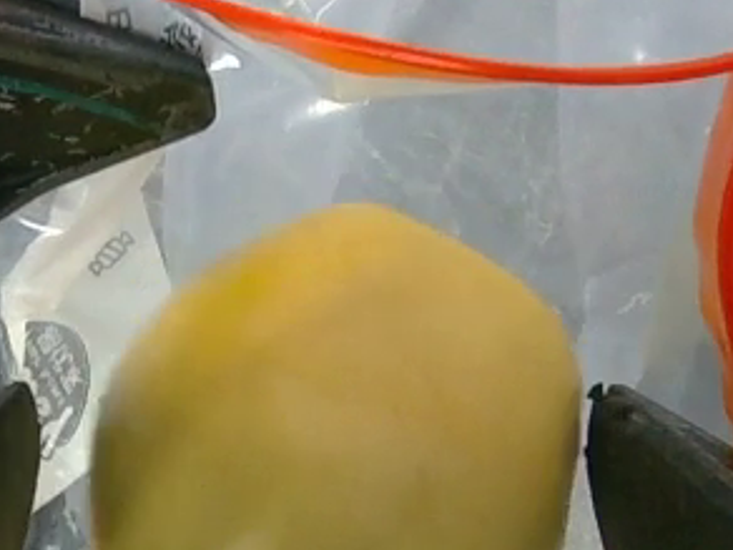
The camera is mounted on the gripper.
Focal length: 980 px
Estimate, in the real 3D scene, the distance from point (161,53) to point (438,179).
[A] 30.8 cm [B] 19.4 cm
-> B
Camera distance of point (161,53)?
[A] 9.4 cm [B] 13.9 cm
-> B
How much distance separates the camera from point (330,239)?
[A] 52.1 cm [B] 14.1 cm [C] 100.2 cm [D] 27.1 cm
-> B
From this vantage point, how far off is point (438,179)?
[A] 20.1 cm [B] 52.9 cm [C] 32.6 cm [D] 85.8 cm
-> C
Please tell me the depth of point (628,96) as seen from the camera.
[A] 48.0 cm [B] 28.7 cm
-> B
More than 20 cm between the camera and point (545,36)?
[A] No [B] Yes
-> B
